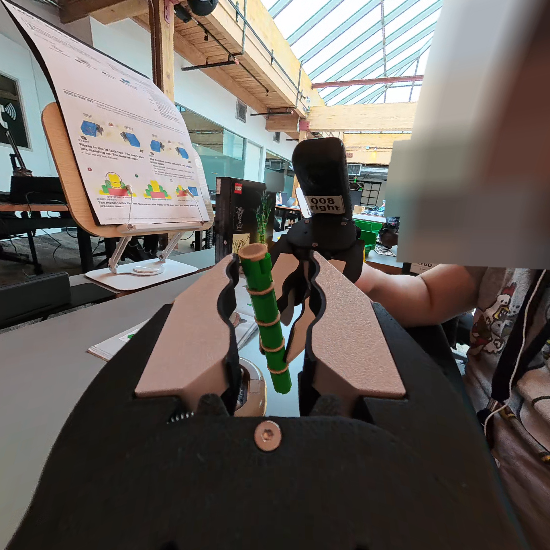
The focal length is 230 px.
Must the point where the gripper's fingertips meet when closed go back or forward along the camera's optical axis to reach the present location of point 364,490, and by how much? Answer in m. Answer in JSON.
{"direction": "back", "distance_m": 0.110}

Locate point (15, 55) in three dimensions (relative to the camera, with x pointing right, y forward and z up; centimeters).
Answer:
(-321.0, 285.9, 272.0)

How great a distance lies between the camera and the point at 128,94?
49.9cm

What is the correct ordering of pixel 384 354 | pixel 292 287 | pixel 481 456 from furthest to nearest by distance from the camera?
pixel 292 287 > pixel 384 354 > pixel 481 456

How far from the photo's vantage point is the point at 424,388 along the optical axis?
0.206 ft

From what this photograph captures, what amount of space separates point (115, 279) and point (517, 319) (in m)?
0.714

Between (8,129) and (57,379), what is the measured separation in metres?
4.464

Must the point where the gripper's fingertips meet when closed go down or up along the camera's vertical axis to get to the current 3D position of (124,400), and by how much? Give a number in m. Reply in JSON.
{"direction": "down", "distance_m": 0.047}

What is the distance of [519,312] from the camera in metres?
0.273

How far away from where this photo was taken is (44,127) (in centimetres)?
37.6

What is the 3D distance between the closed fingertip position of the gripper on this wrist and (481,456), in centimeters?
12.4

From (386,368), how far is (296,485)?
4.0 centimetres

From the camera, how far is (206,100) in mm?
4903

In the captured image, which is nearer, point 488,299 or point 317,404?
point 317,404

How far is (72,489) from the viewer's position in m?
0.046

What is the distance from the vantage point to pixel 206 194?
2.172 feet

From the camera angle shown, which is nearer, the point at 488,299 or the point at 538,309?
the point at 538,309

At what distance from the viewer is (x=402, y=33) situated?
16.025ft

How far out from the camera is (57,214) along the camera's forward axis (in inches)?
63.61

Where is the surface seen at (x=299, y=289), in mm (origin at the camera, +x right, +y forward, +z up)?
(26, 245, -15)

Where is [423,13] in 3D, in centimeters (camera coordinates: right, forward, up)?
(288.8, 447.8, 508.4)

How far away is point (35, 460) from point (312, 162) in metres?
0.339

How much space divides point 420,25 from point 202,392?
7.532 m

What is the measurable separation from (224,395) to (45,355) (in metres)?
0.271

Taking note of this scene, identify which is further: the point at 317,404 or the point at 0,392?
the point at 0,392

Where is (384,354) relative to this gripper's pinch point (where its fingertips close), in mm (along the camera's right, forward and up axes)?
(35, -81, -39)

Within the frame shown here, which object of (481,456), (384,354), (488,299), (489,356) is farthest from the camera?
(488,299)
